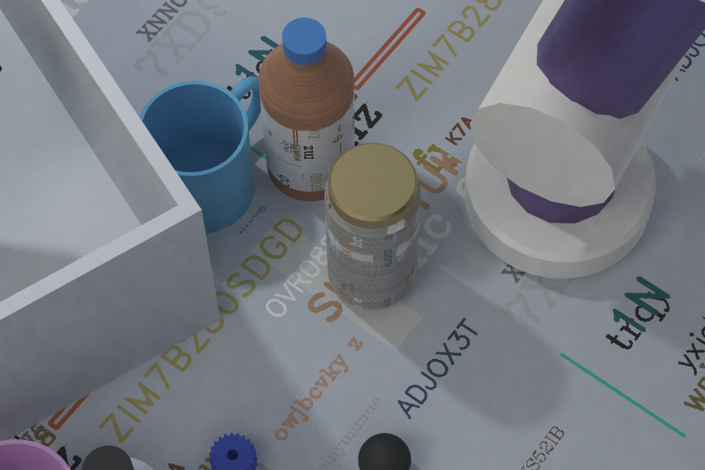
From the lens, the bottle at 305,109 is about 1.23m away.
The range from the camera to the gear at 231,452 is 1.23m.
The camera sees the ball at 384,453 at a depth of 1.21m.
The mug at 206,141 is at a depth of 1.36m.
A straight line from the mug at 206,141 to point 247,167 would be 0.08m long.
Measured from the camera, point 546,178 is 1.21m away.
